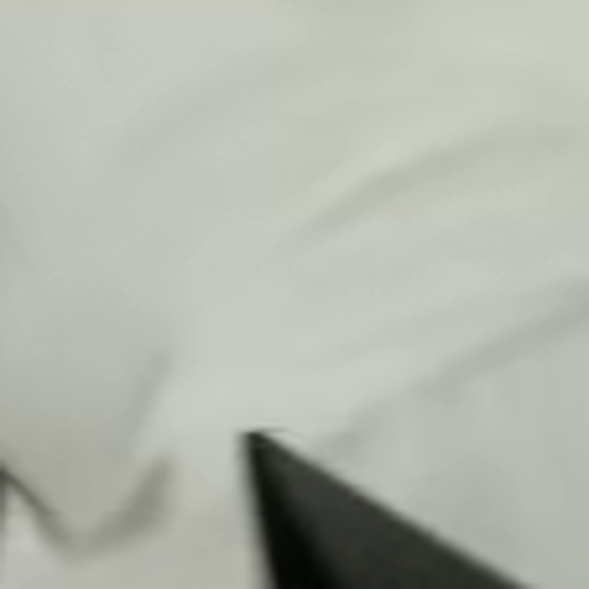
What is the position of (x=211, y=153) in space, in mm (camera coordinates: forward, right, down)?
(251, -17, -28)

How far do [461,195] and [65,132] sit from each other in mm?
95

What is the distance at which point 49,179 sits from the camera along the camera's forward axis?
0.237 meters

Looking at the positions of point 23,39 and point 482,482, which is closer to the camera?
point 23,39

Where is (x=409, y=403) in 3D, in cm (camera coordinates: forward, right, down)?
(30.0, 2.7, 2.6)

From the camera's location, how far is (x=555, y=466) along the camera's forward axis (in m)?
0.332

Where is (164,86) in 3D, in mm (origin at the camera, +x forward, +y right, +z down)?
(241, -25, -40)

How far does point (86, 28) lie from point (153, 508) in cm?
11.0

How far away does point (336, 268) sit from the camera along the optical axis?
0.277 meters

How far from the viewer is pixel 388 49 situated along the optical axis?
26.1cm

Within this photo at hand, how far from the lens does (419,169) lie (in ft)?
0.907

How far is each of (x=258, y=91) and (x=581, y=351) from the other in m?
0.118

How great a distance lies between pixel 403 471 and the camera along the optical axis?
1.010 ft

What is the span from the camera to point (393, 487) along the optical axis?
30.9 centimetres

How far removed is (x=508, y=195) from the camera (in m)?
0.291

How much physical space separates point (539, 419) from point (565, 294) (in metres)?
0.034

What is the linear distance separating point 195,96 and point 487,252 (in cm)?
8.6

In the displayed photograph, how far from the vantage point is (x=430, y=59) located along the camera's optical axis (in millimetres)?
267

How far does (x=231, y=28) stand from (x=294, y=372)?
0.265ft
